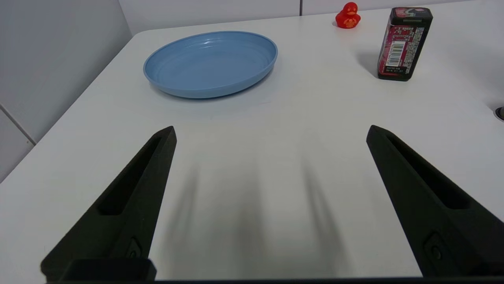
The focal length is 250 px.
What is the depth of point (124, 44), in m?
0.571
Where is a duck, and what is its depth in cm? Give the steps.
Pixel: (348, 15)
Opposite edges: (335, 19), (357, 13)
Span in the image = sqrt((357 - 335)^2 + (19 - 13)^2) = 23 px
True span: about 4.1 cm
Depth = focal length * true span / span in the image = 250 * 4.1 / 23 = 44.6 cm
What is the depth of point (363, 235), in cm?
18.5
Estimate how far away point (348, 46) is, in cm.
43.1
